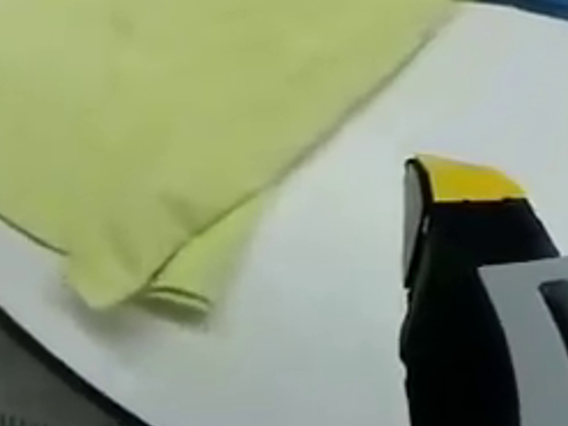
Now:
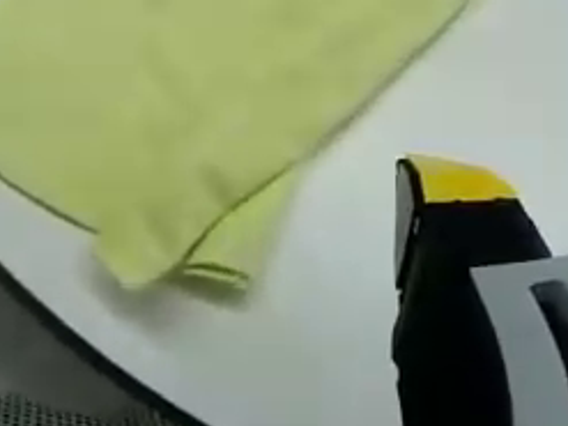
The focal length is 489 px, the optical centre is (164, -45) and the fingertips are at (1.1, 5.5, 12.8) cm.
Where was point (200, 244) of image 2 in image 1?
[165, 269]
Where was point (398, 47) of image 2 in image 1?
[363, 78]
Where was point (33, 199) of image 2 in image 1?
[6, 221]
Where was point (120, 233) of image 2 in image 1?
[88, 256]
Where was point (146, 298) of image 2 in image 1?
[112, 319]
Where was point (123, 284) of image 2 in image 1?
[90, 304]
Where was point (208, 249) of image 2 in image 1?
[171, 274]
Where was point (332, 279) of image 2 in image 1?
[293, 304]
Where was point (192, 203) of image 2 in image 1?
[157, 228]
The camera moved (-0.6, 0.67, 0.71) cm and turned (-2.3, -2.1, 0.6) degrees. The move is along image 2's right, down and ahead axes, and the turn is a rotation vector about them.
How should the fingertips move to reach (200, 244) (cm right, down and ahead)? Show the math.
In image 1: (165, 269)
Lens distortion: too large to triangulate
Depth ≈ 16.1 cm
Right of the camera ≈ 1.4 cm
Down from the camera ≈ 10.9 cm
Offset = (right, down, depth) - fingertips = (1.4, 10.9, 16.1) - (1.1, 5.5, 12.8) = (0.3, 5.4, 3.3) cm
Is that point where the fingertips would close? no
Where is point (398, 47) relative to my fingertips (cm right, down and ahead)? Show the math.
In image 1: (363, 78)
Lens distortion: too large to triangulate
Depth ≈ 20.4 cm
Right of the camera ≈ 10.8 cm
Down from the camera ≈ 4.2 cm
Offset = (right, down, depth) - fingertips = (10.8, 4.2, 20.4) - (1.1, 5.5, 12.8) = (9.7, -1.3, 7.6) cm
Is that point where the fingertips would close? no
